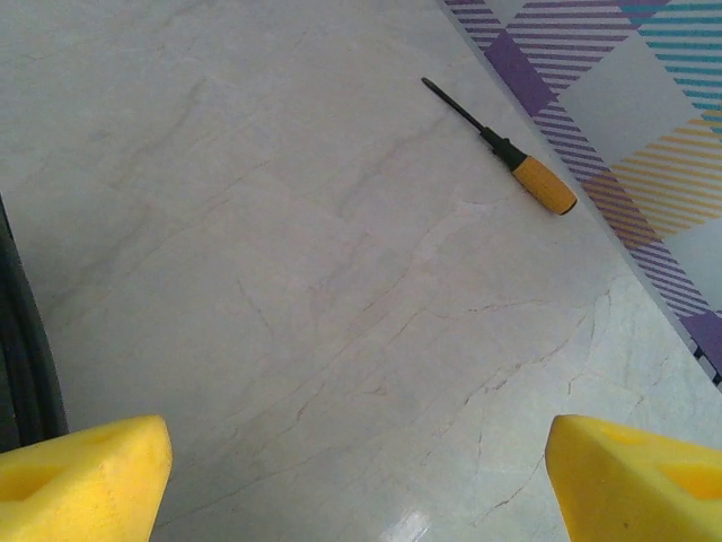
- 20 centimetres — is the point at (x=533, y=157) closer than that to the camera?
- No
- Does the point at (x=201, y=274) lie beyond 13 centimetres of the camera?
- Yes
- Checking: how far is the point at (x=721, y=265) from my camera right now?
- It's roughly 40.6 centimetres from the lens.
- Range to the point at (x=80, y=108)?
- Approximately 26.3 centimetres.
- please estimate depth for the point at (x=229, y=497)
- 23.3 centimetres, roughly.
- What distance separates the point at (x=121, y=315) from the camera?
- 23.9 centimetres, roughly.
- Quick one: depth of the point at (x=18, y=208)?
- Looks like 23.6 centimetres.
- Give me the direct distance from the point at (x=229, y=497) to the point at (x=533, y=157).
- ~34.6 centimetres
